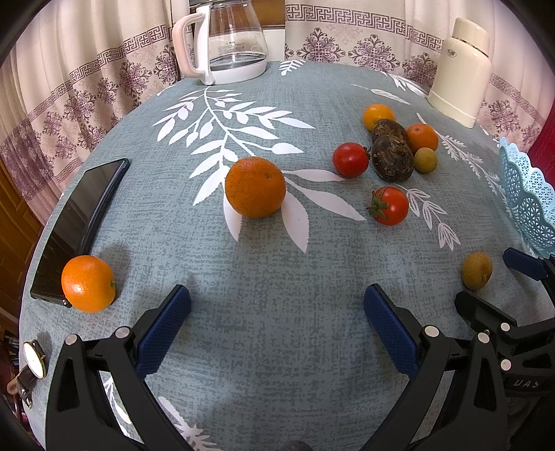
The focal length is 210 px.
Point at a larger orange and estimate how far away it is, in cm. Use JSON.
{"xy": [376, 111], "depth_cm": 18.8}
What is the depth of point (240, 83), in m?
0.311
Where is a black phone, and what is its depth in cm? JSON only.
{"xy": [101, 179], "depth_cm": 16.5}
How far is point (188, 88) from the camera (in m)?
0.325
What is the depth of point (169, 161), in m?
0.182
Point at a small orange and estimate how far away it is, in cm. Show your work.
Pixel: (255, 184)
Opposite edges: (224, 187), (285, 187)
Size in pixels = 285 - 224 = 61 px
True size ≈ 3.8 cm
Depth = focal length * true size / size in pixels = 210 * 3.8 / 61 = 13.1 cm
